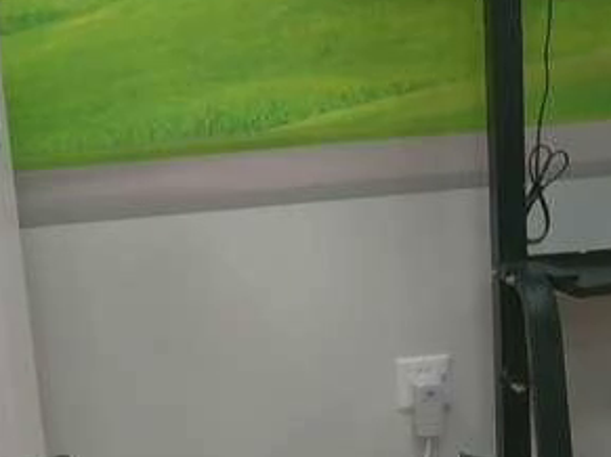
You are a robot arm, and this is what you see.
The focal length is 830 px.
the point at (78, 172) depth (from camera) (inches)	47.8
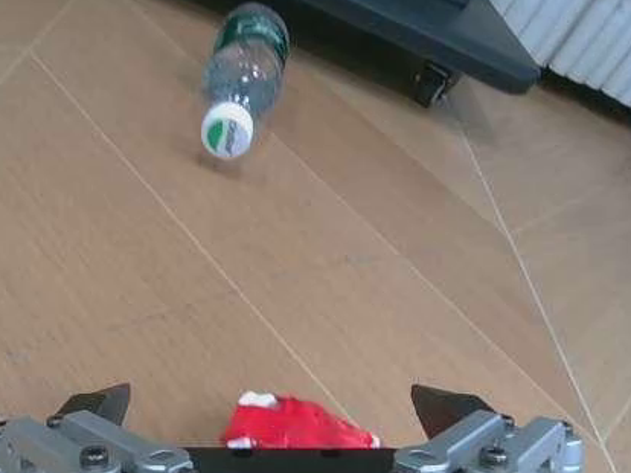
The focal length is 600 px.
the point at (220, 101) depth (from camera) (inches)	15.6
